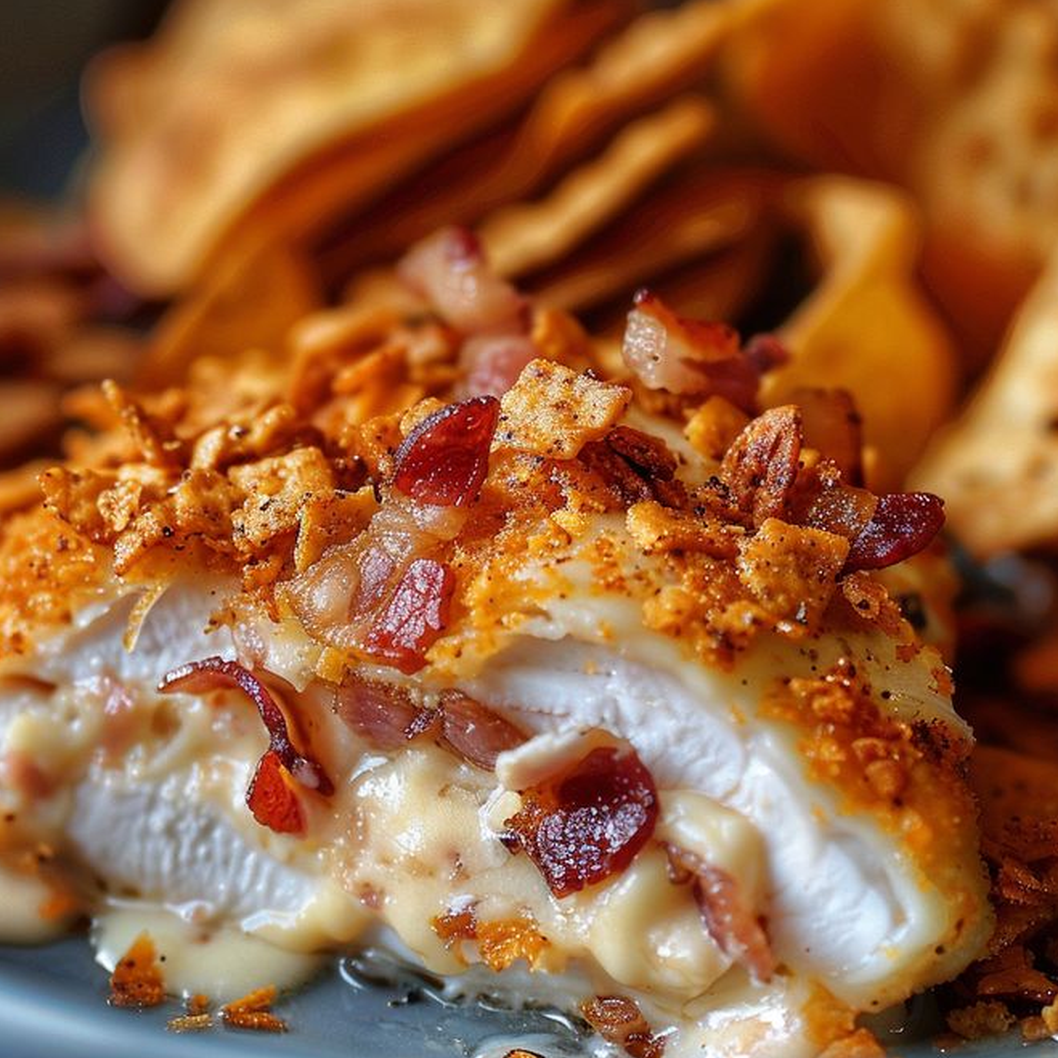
What's the straight distance from the crispy bacon bit @ (278,755) over to the tortilla chip @ (541,134)? Reply in plain English.
Best guess: 10.7 centimeters.
Which is nearest the camera out of the crispy bacon bit @ (278,755) and the tortilla chip @ (541,134)? Reply in plain English.
The crispy bacon bit, by the look of it.
